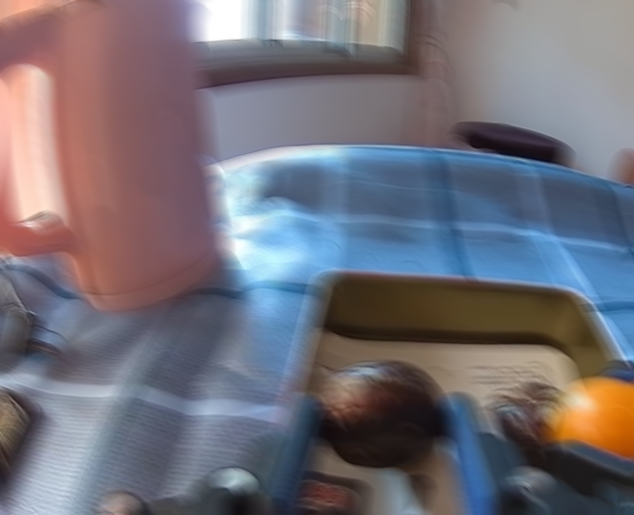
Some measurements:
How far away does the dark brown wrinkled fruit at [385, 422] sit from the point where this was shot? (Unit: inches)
The depth is 3.9 inches.
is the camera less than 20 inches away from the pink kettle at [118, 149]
Yes
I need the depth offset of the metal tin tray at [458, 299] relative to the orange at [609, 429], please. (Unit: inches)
That's about 4.9 inches.
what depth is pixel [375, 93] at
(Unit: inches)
It's 73.8 inches away.
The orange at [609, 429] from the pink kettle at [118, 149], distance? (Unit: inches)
About 11.4 inches, straight-line.
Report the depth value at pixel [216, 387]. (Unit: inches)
The camera is 7.8 inches from pixel [216, 387].
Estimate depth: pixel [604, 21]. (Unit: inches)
About 61.4 inches.
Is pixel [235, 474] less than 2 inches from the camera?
No
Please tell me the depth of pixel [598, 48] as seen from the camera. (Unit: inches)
65.3 inches from the camera.
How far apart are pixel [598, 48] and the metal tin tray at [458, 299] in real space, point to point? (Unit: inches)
About 98.5 inches apart.
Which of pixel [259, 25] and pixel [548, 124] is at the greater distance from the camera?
Pixel [548, 124] is further away.
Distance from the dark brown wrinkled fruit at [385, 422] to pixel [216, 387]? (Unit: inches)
That's roughly 4.9 inches.
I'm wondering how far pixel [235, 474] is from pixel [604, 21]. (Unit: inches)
About 106.0 inches, straight-line.
